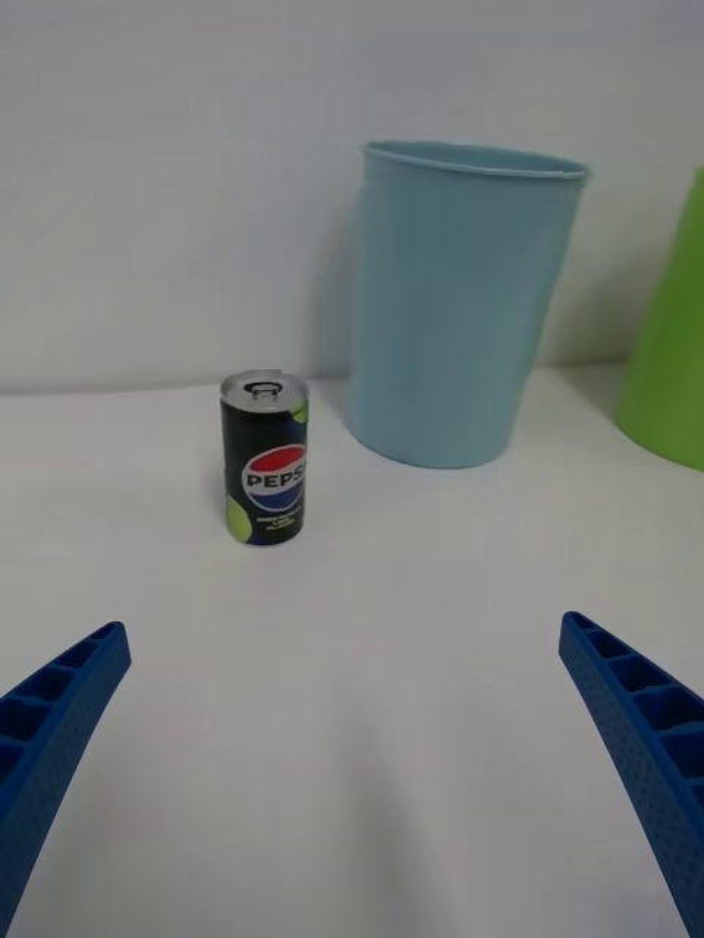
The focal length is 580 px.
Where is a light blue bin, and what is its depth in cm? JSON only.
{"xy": [456, 309], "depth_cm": 39.5}
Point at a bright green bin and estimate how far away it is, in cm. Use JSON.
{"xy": [668, 353], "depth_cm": 48.7}
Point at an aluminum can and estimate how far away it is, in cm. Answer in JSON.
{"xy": [264, 458], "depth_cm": 33.7}
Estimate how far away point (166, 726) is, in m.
0.260
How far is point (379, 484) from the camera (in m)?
0.450
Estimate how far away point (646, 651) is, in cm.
31.7
